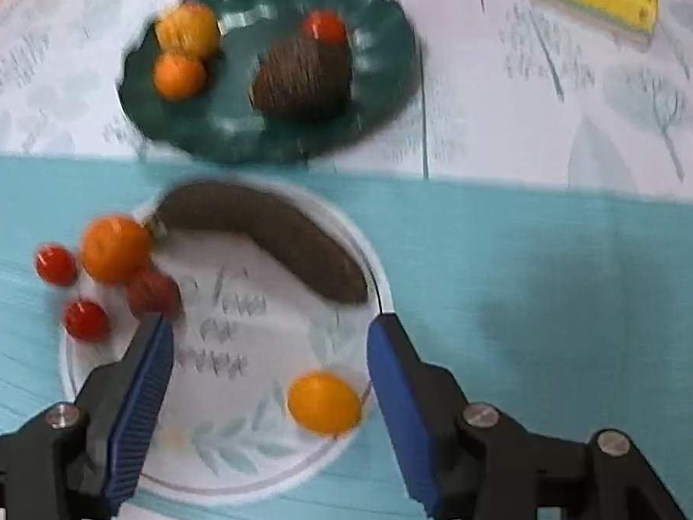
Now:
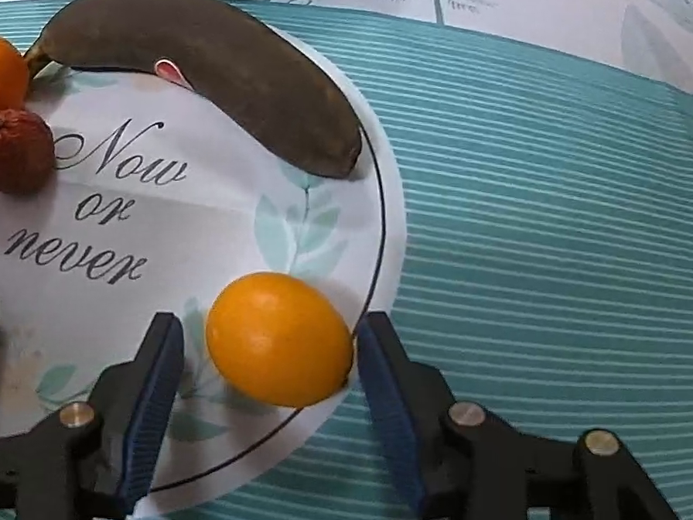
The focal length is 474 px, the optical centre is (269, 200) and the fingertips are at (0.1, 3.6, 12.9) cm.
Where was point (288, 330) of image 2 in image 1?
[329, 397]
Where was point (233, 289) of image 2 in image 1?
[299, 377]
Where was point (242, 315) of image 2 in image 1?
[304, 393]
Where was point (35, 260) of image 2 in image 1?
[178, 362]
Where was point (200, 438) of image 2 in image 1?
[282, 456]
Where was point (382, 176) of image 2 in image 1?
[381, 299]
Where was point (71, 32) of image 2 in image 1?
[176, 211]
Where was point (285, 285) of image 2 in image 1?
[325, 376]
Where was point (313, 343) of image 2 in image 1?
[342, 403]
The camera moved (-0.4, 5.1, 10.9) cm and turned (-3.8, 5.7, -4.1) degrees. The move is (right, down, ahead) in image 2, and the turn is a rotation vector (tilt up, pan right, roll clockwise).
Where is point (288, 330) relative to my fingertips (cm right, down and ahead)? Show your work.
In image 1: (329, 397)
Lens distortion: too large to triangulate
Depth ≈ 10.8 cm
Right of the camera = (x - centre x) · depth / focal length = (288 - 269) · 10.8 / 474 = 0.4 cm
Down from the camera = (y - centre y) · depth / focal length = (330 - 200) · 10.8 / 474 = 3.0 cm
From the fingertips = (right, down, depth) - fingertips = (0.4, 3.0, 10.8) - (0.1, 3.6, 12.9) = (0.3, -0.6, -2.1) cm
Between the fingers? maybe
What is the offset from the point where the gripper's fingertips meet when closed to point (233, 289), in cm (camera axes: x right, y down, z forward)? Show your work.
In image 1: (299, 377)
Lens distortion: too large to triangulate
Depth ≈ 11.7 cm
Right of the camera = (x - centre x) · depth / focal length = (233 - 269) · 11.7 / 474 = -0.9 cm
Down from the camera = (y - centre y) · depth / focal length = (289 - 200) · 11.7 / 474 = 2.2 cm
From the fingertips = (right, down, depth) - fingertips = (-0.9, 2.2, 11.7) - (0.1, 3.6, 12.9) = (-1.0, -1.4, -1.2) cm
Between the fingers? maybe
